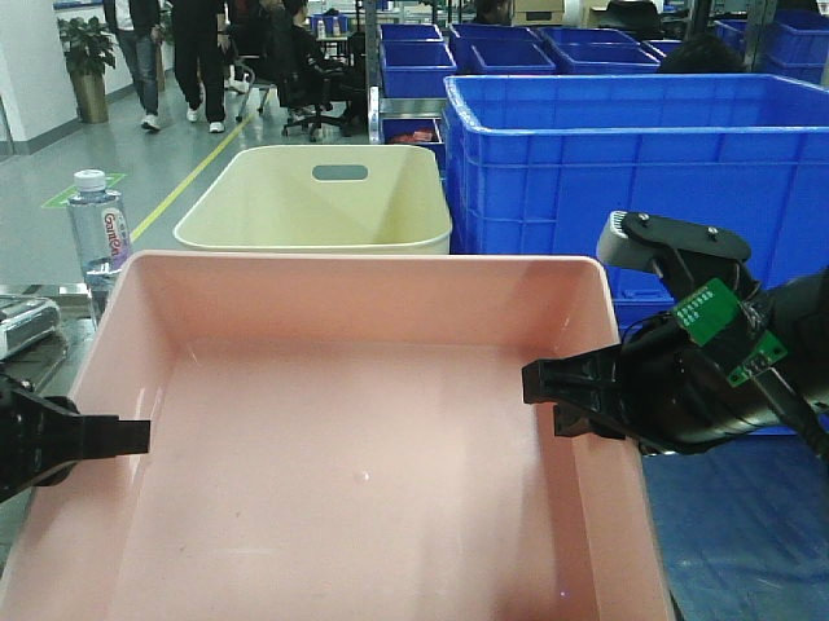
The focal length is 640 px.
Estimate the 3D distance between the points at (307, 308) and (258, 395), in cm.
7.5
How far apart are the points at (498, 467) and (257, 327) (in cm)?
20.9
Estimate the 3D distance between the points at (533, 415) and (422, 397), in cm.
8.2
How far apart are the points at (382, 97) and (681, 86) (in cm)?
243.6
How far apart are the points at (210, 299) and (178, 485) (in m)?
0.13
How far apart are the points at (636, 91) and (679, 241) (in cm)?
55.3
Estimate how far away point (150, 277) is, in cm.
44.1
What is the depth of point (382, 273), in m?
0.44
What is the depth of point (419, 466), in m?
0.44
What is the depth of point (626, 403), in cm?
33.9
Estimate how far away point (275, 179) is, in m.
0.87
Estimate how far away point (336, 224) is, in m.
0.90
